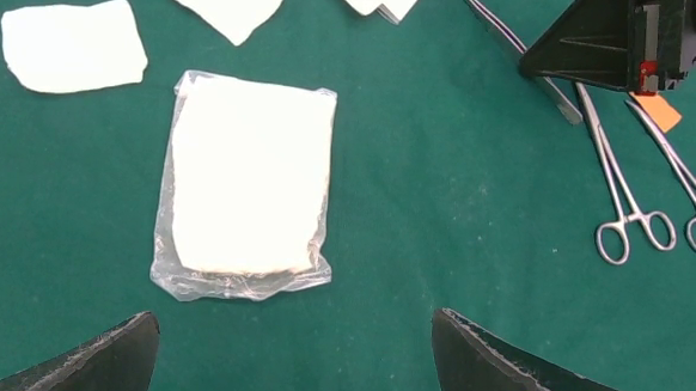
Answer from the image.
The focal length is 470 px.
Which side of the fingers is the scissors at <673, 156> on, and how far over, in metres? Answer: Right by 0.269 m.
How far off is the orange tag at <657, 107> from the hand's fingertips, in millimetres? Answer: 352 mm.
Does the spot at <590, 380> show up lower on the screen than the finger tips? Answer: Yes.
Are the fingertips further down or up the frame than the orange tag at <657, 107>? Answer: Down.
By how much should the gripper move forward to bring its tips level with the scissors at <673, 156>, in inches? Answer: 7.5 in.
